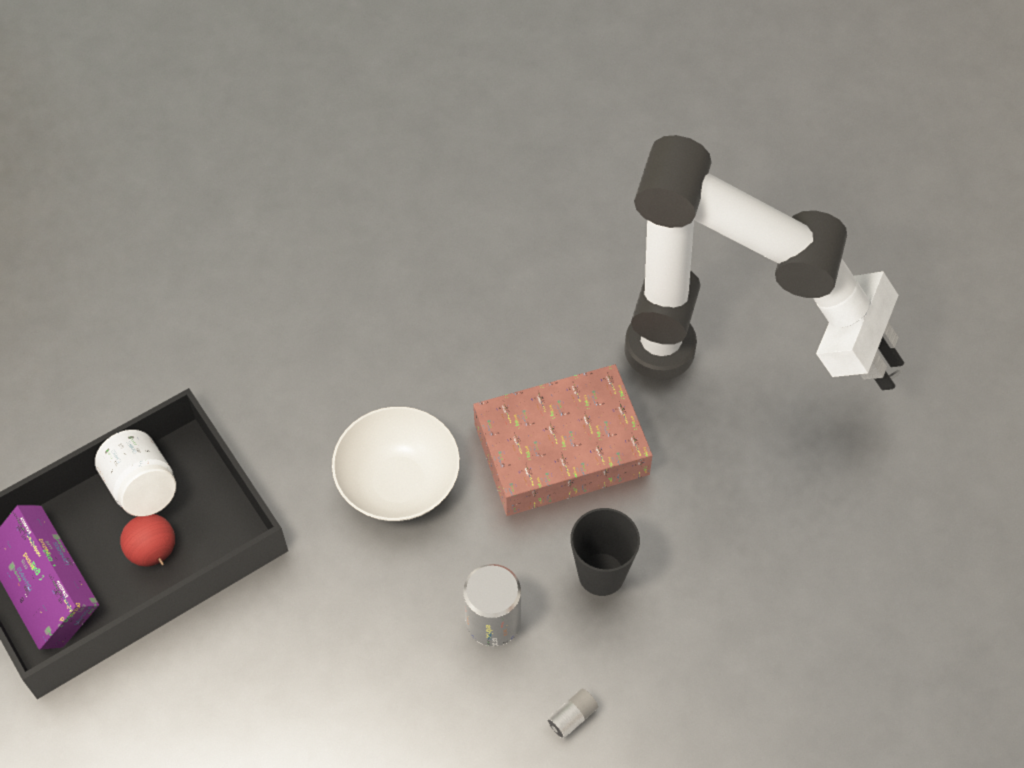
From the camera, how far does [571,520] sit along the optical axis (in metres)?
2.31

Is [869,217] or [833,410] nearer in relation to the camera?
[833,410]

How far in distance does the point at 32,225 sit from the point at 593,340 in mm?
883

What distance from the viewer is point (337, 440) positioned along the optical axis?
237.7 cm

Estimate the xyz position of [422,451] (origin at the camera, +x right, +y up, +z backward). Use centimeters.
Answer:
(-12.6, -9.5, -235.6)

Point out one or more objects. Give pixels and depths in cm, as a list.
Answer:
- box [42, 578]: 219.3 cm
- can [492, 604]: 213.3 cm

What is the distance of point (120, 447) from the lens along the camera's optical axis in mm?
2238

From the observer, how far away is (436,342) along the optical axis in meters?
2.46

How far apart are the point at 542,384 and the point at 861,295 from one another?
457mm

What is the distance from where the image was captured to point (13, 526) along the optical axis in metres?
2.23

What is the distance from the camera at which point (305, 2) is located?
9.150 ft

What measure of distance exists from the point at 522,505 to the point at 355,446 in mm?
250

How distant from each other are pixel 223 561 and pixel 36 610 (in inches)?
9.94

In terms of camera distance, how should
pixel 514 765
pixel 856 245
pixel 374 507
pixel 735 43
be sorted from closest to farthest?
pixel 514 765 < pixel 374 507 < pixel 856 245 < pixel 735 43

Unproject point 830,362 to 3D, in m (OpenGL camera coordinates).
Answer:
(0.427, 0.029, -2.239)

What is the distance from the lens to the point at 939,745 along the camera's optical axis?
2.15 m

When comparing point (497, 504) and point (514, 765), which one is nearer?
point (514, 765)

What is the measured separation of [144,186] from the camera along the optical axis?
8.536 feet
